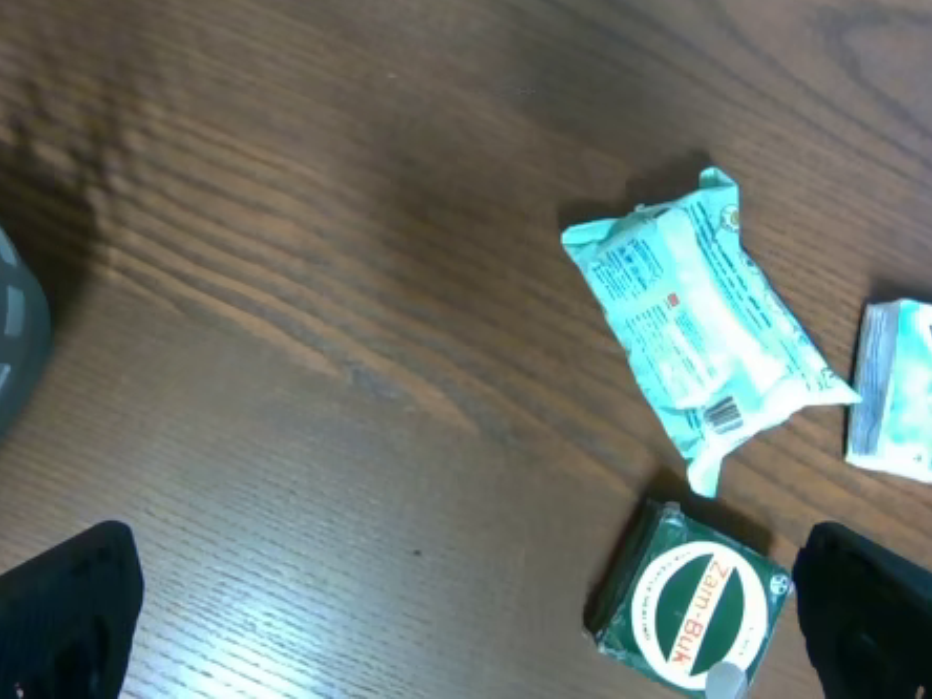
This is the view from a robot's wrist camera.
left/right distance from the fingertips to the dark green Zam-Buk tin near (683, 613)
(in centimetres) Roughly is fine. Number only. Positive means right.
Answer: 9
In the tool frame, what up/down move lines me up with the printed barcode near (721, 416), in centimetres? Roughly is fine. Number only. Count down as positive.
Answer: 8
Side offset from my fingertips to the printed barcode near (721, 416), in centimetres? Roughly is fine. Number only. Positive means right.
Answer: 10
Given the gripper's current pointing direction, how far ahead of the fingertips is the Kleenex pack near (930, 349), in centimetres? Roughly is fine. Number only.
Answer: 18
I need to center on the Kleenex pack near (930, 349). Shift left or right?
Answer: right
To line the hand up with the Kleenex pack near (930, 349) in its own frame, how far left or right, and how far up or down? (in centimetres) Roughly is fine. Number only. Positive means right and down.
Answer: 20, 6
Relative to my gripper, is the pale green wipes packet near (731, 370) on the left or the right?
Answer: right
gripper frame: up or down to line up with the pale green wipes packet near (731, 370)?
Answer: down
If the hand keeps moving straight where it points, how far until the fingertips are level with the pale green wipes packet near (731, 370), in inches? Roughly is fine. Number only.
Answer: 7
